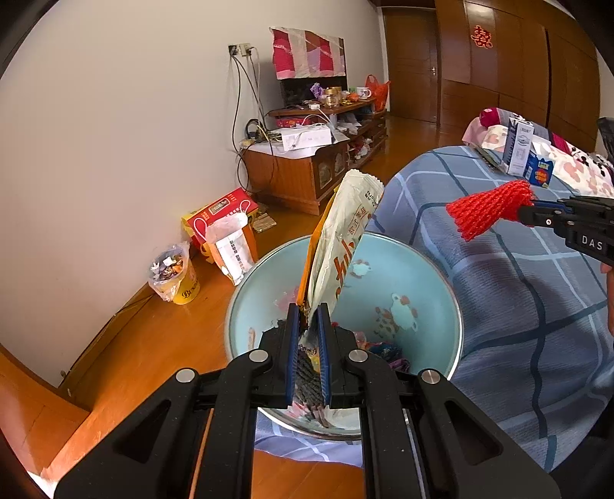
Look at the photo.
Input: Find the floor. Give the pixel, then the depth in cm.
Output: 154,346, 82 cm
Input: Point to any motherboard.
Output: I don't see the motherboard anywhere in the frame.
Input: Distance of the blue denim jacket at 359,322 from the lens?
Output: There isn't a blue denim jacket in this view.
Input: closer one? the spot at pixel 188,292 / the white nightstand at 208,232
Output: I can't tell, because I don't see any white nightstand.
Input: In this picture, how far from the camera is the snack wrapper at 345,234?
Output: Looks like 16 cm.
